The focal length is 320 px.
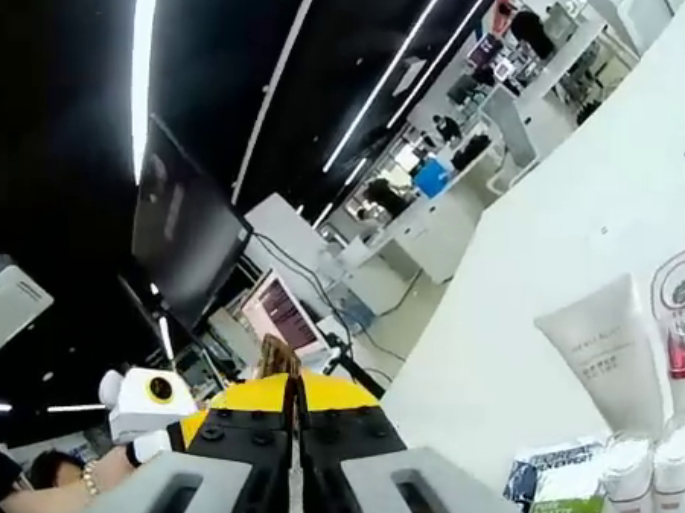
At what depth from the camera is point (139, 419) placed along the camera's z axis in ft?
0.651

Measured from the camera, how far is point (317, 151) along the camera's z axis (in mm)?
4842

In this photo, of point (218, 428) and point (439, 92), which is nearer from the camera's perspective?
point (218, 428)

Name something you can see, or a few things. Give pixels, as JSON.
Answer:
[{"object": "white tube", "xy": [608, 352]}, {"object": "tabletop", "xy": [665, 110]}, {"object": "dark box", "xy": [559, 495]}]

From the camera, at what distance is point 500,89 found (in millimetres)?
2694

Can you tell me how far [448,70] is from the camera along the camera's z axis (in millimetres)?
4659

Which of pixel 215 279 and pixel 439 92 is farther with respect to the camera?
pixel 439 92

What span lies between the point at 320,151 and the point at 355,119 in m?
0.755

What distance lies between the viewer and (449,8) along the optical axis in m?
3.970

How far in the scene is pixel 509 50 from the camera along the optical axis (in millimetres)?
3562

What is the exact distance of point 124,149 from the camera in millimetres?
2034

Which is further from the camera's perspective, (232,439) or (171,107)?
(171,107)

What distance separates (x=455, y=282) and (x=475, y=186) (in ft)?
6.944

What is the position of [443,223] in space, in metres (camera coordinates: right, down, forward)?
(0.893, -0.280, 2.723)

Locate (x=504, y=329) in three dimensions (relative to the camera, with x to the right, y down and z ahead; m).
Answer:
(0.276, 0.125, 0.487)

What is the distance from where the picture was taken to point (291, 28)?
2.351 meters

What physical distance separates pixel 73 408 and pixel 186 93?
5.187m

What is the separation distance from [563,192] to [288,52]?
2782 mm
